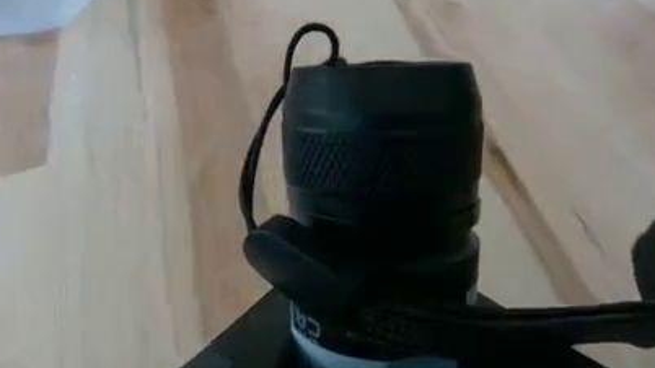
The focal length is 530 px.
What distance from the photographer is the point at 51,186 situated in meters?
0.212

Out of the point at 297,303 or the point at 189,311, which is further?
the point at 189,311

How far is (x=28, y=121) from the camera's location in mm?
240

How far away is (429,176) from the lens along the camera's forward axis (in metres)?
0.071

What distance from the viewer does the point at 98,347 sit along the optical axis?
165mm

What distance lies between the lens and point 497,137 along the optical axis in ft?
0.657

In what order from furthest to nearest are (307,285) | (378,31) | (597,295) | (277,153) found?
(378,31)
(277,153)
(597,295)
(307,285)

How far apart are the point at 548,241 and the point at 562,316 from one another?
0.345 ft

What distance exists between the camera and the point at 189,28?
27.0cm

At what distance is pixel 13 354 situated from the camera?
16.6cm

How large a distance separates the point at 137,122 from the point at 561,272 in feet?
0.582

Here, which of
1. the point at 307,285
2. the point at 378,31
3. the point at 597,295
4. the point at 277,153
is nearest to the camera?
the point at 307,285

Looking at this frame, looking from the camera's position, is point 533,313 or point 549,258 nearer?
point 533,313

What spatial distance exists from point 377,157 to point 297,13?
0.699ft

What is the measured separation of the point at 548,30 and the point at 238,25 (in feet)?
0.474

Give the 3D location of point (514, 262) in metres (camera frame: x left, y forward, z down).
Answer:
(-0.059, 0.167, 0.025)

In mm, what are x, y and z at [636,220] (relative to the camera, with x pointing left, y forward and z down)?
(-100, 171, 12)

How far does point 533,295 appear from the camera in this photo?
160mm

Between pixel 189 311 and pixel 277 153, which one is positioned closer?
pixel 189 311

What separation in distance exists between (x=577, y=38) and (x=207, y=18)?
0.574 feet

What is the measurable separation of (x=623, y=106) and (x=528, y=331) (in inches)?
6.42

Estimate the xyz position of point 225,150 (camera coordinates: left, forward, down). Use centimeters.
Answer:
(4.1, 21.3, -1.3)

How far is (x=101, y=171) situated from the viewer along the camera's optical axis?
0.214 meters
